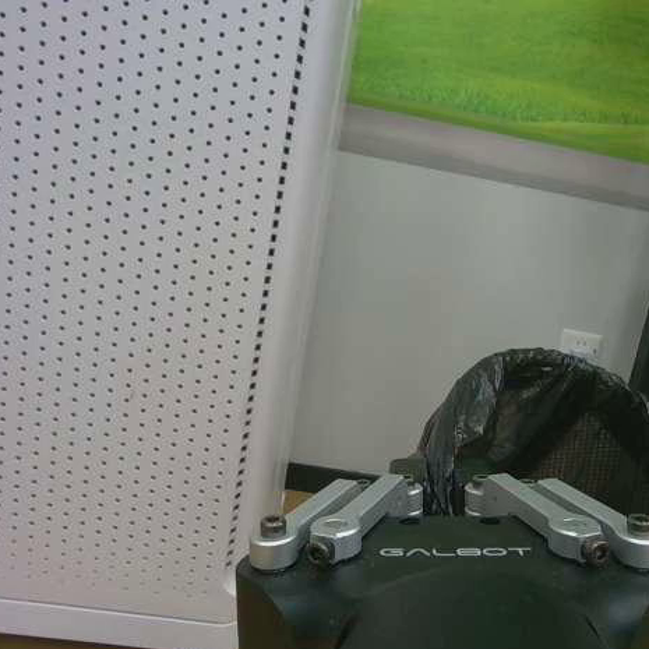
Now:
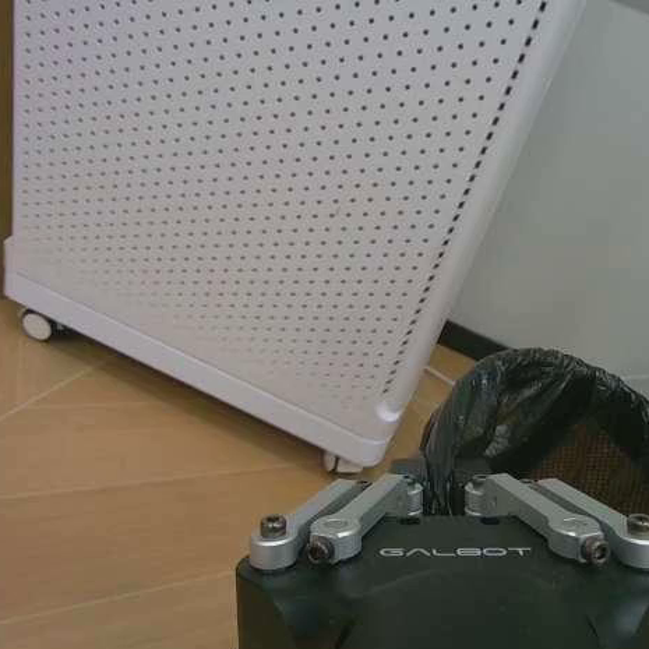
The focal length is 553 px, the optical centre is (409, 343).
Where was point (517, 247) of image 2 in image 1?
[343, 375]
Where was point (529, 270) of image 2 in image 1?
[360, 393]
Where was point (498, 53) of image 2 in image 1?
[256, 222]
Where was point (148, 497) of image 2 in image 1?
out of view
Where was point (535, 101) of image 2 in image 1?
[302, 255]
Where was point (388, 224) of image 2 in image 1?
[189, 394]
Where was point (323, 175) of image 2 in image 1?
[109, 362]
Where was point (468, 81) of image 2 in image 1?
[235, 250]
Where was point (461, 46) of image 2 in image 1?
[220, 222]
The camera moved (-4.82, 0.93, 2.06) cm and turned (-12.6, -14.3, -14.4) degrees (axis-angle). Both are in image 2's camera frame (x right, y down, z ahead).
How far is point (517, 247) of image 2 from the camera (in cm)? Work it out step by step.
Same point in image 1: (343, 375)
Lens distortion: small
Without the rotation = (343, 375) rotated by (12.6, 14.3, 14.4) degrees = (490, 253)
Parallax in x = 490 - 517 = -27 px
Pixels from centre = 490 - 409 = 81 px
Depth = (focal length × move right - pixels from centre × move ahead) / parallax = (553 × (-4.82) - 81 × 2.06) / (-27) = (-2665.46 - 166.86) / (-27) = -2832.32 / (-27) = 104.9 cm
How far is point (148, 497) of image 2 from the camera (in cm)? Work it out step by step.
Same point in image 1: out of view, so can't triangulate
Depth by eye ≈ 61.7 cm
